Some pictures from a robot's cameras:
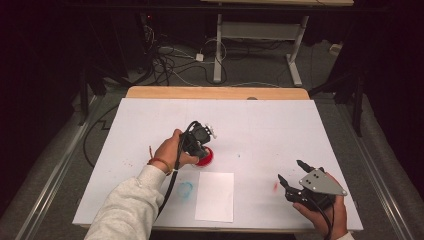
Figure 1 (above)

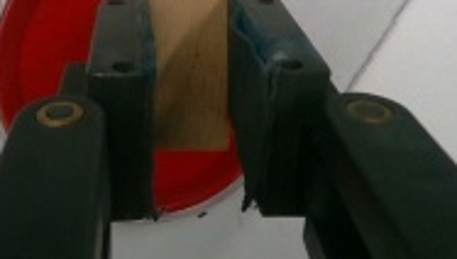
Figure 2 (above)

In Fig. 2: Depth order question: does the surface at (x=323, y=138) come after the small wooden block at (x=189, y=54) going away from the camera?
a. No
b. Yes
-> a.
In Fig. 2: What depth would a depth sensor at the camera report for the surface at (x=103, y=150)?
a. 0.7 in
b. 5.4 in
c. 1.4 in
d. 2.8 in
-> d.
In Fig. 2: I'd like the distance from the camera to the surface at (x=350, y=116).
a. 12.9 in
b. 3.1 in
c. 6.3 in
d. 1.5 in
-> b.
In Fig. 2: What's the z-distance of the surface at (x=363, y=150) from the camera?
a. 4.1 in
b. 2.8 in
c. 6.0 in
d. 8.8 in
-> b.
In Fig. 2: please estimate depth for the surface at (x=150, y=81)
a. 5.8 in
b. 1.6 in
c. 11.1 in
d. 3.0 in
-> d.
